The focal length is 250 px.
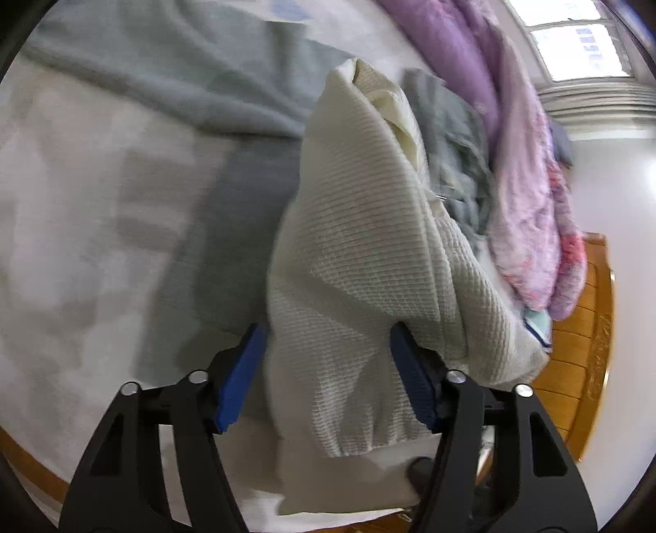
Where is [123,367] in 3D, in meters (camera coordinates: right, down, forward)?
(-0.160, 0.079, 0.135)

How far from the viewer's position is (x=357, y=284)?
108mm

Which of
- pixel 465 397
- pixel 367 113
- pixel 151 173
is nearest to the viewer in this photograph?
pixel 465 397

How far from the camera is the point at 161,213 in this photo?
0.154 metres

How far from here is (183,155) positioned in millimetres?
157

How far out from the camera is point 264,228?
193mm

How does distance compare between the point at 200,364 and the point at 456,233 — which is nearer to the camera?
the point at 456,233

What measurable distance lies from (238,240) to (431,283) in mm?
147

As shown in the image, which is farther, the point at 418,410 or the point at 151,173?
the point at 151,173

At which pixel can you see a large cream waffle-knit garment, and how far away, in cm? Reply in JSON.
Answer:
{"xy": [361, 254], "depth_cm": 10.3}

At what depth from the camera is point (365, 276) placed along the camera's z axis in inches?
4.16

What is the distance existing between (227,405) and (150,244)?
143mm

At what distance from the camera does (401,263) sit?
9.7cm

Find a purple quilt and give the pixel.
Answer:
[529, 172]

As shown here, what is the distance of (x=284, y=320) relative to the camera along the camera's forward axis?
0.128 metres

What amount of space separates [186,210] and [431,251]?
170mm

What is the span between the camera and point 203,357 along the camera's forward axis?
0.572ft

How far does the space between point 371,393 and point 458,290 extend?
7.0cm

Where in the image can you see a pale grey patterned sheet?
[82,230]

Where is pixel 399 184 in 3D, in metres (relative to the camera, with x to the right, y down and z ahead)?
(0.028, -0.032, 0.089)
